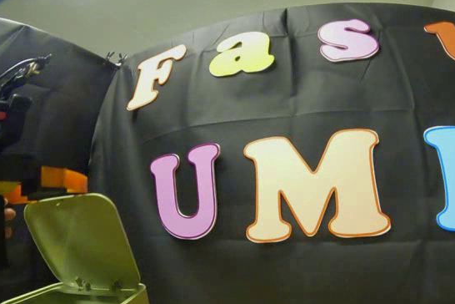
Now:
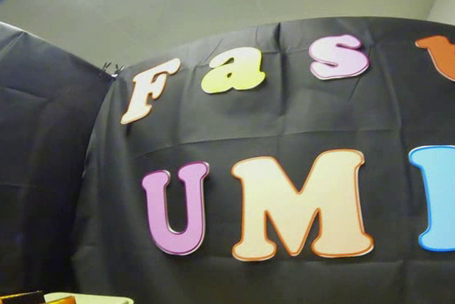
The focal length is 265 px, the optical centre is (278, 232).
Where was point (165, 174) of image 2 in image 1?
[174, 157]
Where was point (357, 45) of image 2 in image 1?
[366, 29]
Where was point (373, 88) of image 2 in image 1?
[385, 69]
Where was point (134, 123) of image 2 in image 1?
[141, 108]
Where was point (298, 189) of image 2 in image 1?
[313, 168]
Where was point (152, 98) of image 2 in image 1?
[158, 84]
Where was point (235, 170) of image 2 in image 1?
[247, 151]
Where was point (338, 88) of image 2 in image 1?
[349, 70]
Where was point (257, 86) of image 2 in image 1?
[267, 68]
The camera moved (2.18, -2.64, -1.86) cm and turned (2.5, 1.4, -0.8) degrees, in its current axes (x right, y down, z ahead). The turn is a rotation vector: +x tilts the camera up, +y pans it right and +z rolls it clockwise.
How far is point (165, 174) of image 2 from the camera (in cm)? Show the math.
Match in image 1: (174, 157)
Lens distortion: too large to triangulate
Depth ≈ 80.5 cm
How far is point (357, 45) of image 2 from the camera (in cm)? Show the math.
Match in image 1: (366, 29)
Lens distortion: too large to triangulate
Depth ≈ 66.5 cm
